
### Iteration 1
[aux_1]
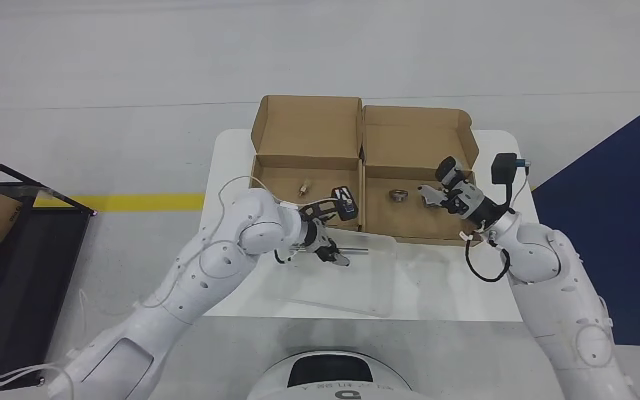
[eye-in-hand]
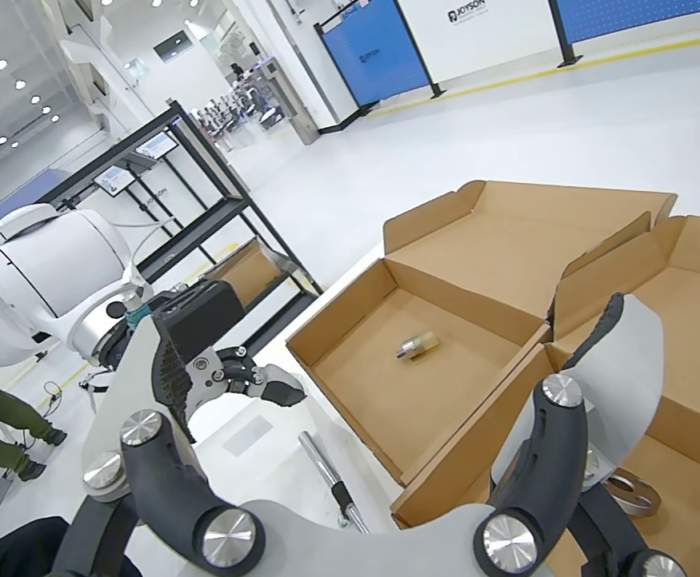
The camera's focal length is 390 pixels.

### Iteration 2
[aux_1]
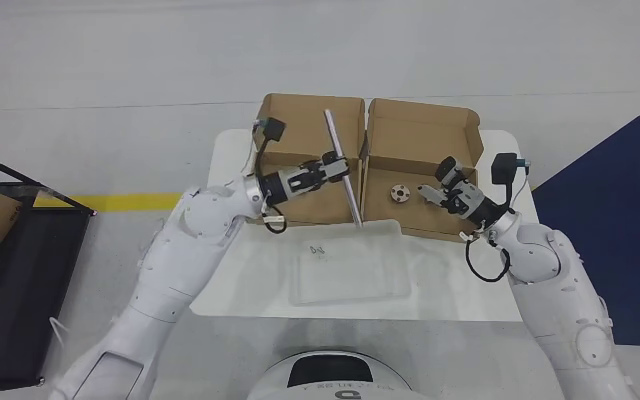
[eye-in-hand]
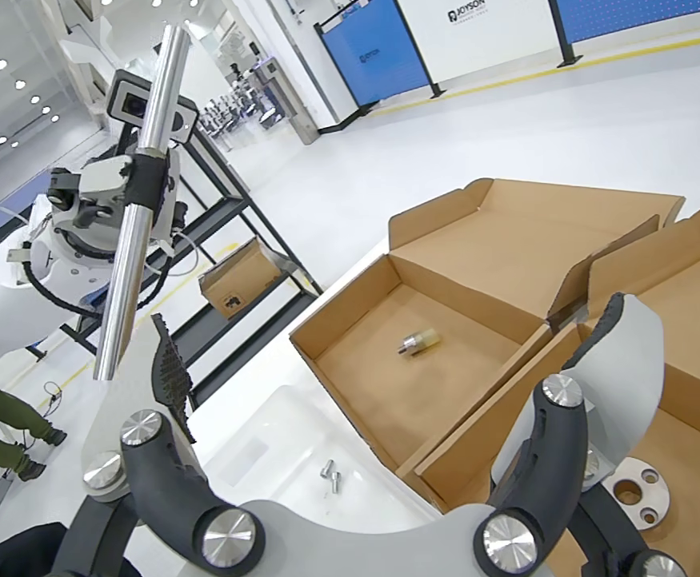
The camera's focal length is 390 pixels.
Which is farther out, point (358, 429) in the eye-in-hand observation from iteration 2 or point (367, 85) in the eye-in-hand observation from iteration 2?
point (367, 85) in the eye-in-hand observation from iteration 2
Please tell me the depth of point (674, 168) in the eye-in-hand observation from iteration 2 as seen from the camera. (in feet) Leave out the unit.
4.3
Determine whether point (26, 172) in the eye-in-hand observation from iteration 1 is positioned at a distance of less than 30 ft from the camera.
yes
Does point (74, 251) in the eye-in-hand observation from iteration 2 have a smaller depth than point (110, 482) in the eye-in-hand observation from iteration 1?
no
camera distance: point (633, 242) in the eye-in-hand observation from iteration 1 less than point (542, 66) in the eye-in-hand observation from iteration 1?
yes
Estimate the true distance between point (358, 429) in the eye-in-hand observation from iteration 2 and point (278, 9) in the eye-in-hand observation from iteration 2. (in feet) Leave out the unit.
12.6
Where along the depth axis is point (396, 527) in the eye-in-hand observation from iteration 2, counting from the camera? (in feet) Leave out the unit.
1.3
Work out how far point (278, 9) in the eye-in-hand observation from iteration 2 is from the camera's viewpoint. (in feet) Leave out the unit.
10.6
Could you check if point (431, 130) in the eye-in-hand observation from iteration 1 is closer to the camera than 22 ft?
yes
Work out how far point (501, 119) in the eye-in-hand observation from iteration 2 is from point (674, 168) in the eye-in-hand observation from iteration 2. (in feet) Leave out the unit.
4.6
